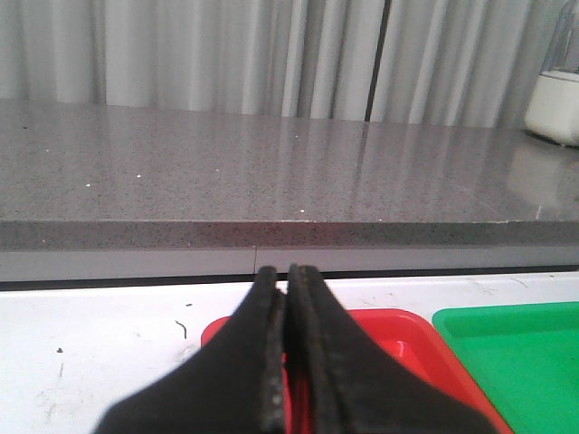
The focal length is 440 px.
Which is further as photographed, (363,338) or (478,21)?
(478,21)

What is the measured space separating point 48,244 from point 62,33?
0.68 metres

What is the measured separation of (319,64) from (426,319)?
2.605 feet

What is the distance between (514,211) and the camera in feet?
2.34

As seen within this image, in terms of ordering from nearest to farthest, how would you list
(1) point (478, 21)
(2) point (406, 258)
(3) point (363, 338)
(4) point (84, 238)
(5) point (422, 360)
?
(3) point (363, 338), (5) point (422, 360), (4) point (84, 238), (2) point (406, 258), (1) point (478, 21)

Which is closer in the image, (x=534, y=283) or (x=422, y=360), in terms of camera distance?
(x=422, y=360)

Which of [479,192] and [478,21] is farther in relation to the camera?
[478,21]

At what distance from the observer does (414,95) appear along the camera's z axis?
127.2 centimetres

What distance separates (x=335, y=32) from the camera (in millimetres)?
1146

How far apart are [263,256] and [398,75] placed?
0.84 m

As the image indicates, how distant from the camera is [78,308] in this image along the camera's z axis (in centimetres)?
53.3

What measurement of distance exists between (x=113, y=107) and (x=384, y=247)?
797 millimetres

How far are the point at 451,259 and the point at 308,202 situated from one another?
235 millimetres

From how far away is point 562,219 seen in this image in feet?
2.29

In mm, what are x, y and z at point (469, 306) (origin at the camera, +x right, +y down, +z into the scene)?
(249, 151, 619)

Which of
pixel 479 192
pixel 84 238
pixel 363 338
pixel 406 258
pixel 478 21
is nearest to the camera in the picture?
pixel 363 338

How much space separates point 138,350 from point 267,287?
42.7 centimetres

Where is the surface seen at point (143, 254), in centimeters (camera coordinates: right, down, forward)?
(-19.1, 7.5, 57.8)

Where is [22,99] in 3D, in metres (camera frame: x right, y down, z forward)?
(-0.642, -0.233, 1.072)

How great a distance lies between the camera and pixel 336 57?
1.19 m

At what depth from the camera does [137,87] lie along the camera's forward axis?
3.592 ft

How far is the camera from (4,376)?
430 millimetres

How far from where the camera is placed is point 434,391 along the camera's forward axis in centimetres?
6.7
